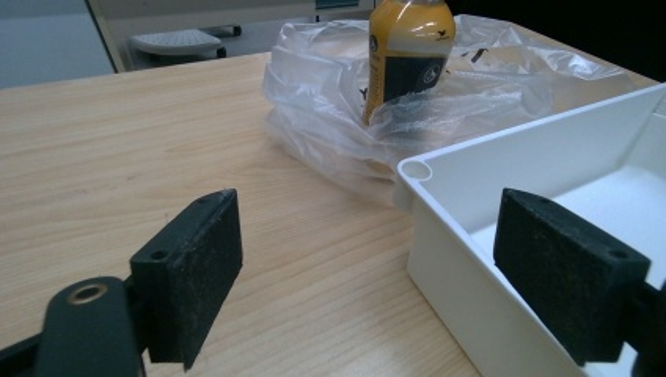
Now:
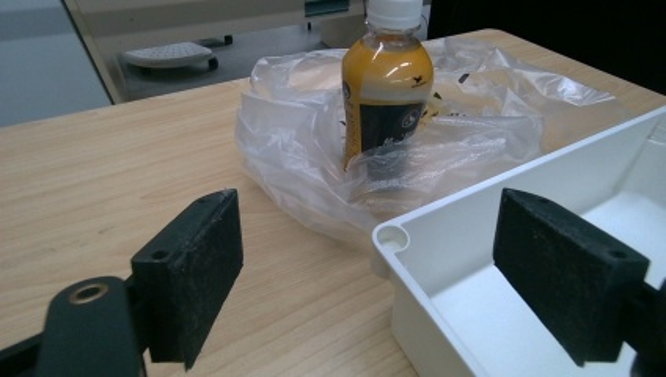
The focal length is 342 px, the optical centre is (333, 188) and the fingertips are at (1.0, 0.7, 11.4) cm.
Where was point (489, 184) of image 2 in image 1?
[506, 133]
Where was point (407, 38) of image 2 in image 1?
out of view
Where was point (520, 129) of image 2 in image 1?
[536, 85]
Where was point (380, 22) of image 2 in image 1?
out of view
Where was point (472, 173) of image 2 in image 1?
[489, 122]
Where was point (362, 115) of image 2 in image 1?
[387, 67]
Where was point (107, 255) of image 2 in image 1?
[136, 198]
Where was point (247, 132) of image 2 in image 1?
[276, 83]
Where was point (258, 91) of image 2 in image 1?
[287, 47]
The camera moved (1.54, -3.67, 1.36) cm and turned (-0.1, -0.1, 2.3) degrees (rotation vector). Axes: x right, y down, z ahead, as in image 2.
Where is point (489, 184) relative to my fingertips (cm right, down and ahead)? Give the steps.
Same point in image 1: (506, 133)
Lens distortion: small
Corrected for the turn = (506, 133) rotated by (0.1, 0.1, -2.3) degrees = (504, 125)
Parallax in y = 125 − 184 = -59 px
Pixels from centre = 125 − 188 = -63 px
Depth = (focal length × move down − pixels from centre × move ahead) / parallax = (342 × (-3.67) − (-63) × 1.36) / (-59) = (-1255.14 − (-85.68)) / (-59) = -1169.46 / (-59) = 19.8 cm
Right of the camera = (x − centre x) × depth / focal length = (489 − 333) × 19.8 / 342 = 9.0 cm
Down from the camera = (y − centre y) × depth / focal length = (184 − 188) × 19.8 / 342 = -0.2 cm
From the fingertips = (right, down, depth) − fingertips = (9.0, -0.2, 19.8) − (1.0, 0.7, 11.4) = (8.0, -0.9, 8.4) cm
Between the fingers? no
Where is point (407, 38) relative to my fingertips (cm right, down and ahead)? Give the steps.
Same point in image 1: out of view, so can't triangulate
Depth ≈ 19.3 cm
Right of the camera = (x − centre x) × depth / focal length = (407 − 333) × 19.3 / 342 = 4.2 cm
Down from the camera = (y − centre y) × depth / focal length = (38 − 188) × 19.3 / 342 = -8.5 cm
From the fingertips = (right, down, depth) − fingertips = (4.2, -8.5, 19.3) − (1.0, 0.7, 11.4) = (3.2, -9.2, 7.9) cm
Between the fingers? no
